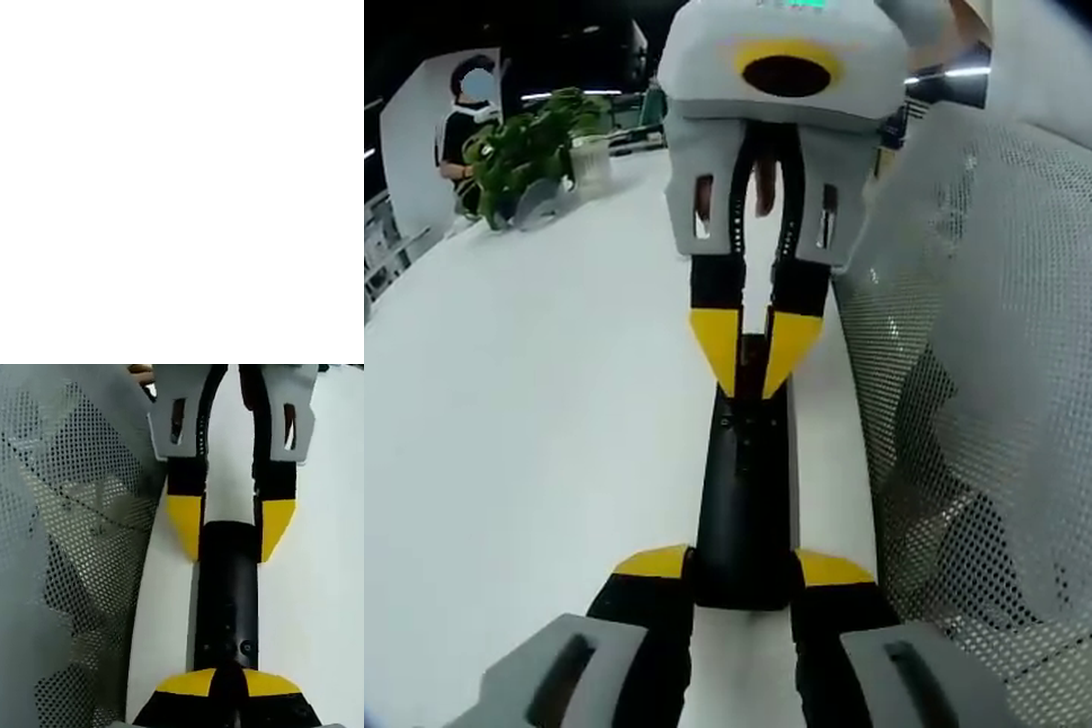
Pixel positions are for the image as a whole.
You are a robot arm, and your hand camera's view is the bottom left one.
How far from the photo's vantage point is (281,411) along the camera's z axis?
0.348 ft

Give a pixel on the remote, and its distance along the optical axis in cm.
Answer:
(226,596), 13.7 cm

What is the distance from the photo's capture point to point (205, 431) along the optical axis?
12.6 centimetres

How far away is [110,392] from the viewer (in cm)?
17.0

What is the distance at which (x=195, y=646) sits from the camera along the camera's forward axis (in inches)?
5.18

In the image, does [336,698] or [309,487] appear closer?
[336,698]

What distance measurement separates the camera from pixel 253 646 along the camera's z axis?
0.407ft

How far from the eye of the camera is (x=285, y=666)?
125 mm

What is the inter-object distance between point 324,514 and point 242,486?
75 millimetres

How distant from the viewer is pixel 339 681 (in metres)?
0.112

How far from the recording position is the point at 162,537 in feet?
0.585

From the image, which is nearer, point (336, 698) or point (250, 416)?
point (336, 698)

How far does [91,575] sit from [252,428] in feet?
0.721

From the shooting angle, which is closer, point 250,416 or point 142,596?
point 142,596

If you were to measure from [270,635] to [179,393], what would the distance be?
15.3 cm

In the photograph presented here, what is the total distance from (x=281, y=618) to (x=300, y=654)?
28 mm

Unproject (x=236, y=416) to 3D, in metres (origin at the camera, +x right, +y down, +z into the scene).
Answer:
(0.058, -0.158, 0.251)

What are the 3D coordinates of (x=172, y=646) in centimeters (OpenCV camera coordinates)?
(-0.7, 6.3, 14.2)
